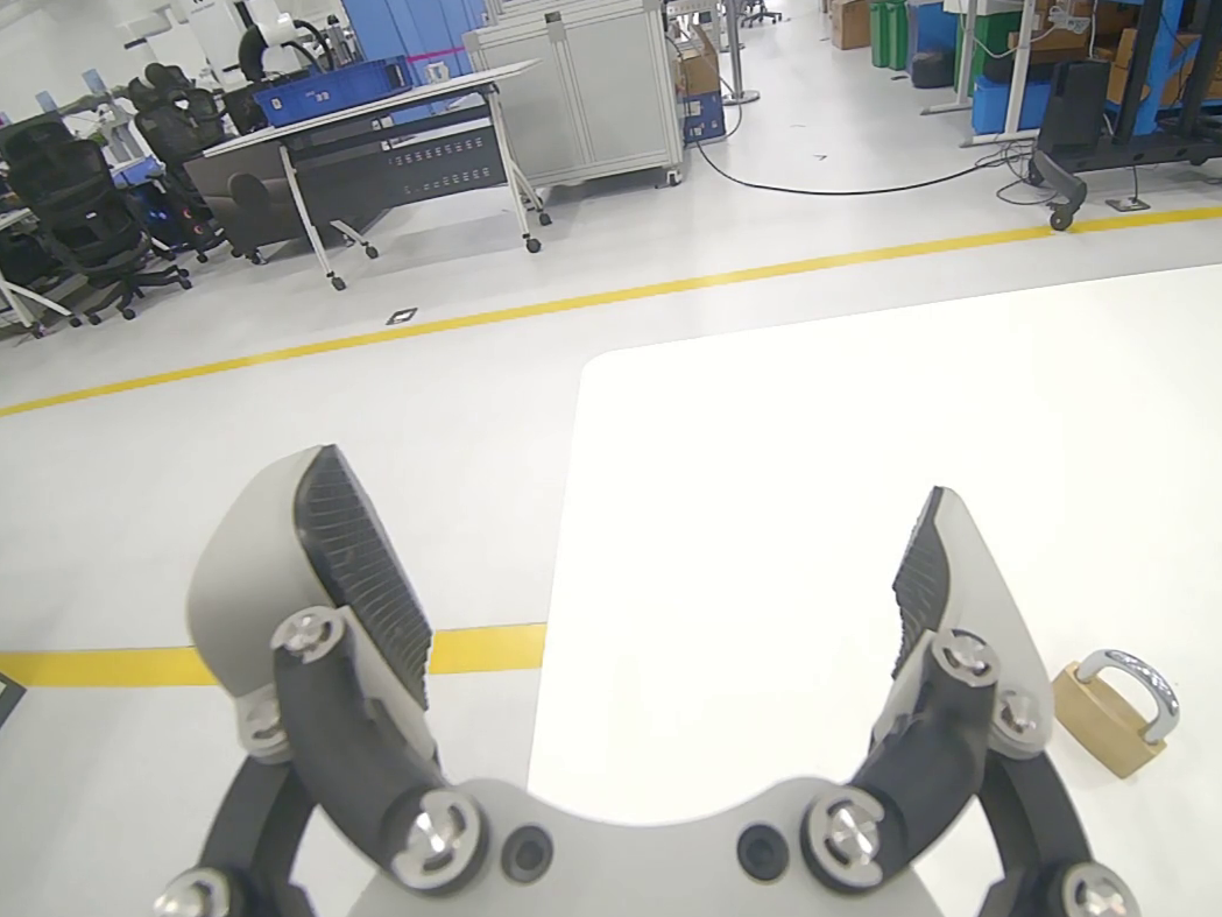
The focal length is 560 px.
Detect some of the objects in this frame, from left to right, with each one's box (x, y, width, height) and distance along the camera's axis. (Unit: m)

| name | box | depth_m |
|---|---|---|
| black office chair | [10, 137, 181, 187] | 3.133 |
| black office chair | [127, 64, 99, 198] | 2.896 |
| blue plastic bin | [254, 56, 163, 70] | 2.231 |
| cardboard box | [674, 35, 47, 62] | 3.117 |
| green bin | [869, 0, 29, 68] | 4.297 |
| blue plastic bin | [972, 76, 79, 59] | 2.678 |
| brass padlock | [1053, 649, 126, 129] | 0.226 |

